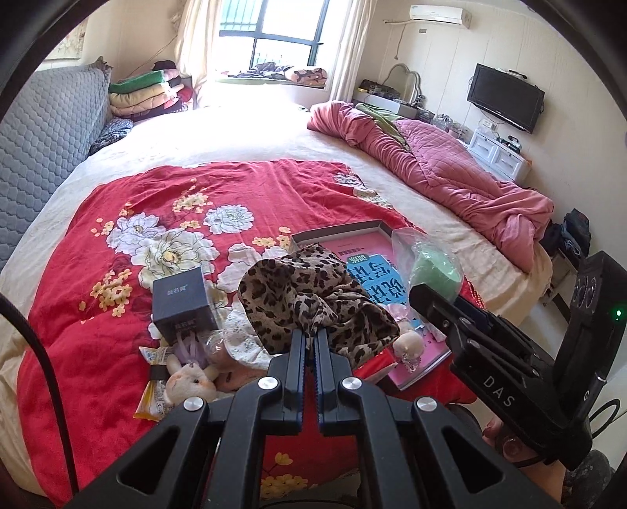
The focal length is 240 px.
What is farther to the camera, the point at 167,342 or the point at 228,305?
the point at 228,305

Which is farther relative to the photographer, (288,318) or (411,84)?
(411,84)

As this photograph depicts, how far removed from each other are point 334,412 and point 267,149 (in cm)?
89.5

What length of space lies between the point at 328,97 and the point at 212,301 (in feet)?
10.621

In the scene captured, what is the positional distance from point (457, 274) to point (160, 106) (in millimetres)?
1969

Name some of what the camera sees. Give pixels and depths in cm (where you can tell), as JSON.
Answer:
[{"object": "dark cube box", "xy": [182, 305], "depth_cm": 24.6}, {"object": "plush rabbit", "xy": [192, 380], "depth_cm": 20.3}, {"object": "red floral blanket", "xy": [118, 313], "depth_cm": 27.4}, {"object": "leopard-print scarf", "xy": [310, 298], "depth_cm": 12.6}, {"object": "grey headboard", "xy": [43, 141]}, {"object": "yellow snack bag", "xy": [155, 396], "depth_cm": 20.0}]

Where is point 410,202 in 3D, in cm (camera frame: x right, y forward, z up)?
(31.2, 69.2, 22.7)

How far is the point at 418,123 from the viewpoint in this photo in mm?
1001

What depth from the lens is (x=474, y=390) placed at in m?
0.087

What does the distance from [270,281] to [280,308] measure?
0.057ft

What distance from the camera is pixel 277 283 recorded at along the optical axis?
0.448 feet

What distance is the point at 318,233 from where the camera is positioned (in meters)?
0.439

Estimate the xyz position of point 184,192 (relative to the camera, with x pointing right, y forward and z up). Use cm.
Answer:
(-31.1, 50.8, 20.0)

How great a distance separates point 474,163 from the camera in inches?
32.38

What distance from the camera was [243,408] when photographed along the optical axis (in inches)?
2.46

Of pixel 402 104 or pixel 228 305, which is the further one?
pixel 402 104

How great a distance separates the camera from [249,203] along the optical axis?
520 millimetres

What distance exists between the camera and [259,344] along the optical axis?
24.8 cm
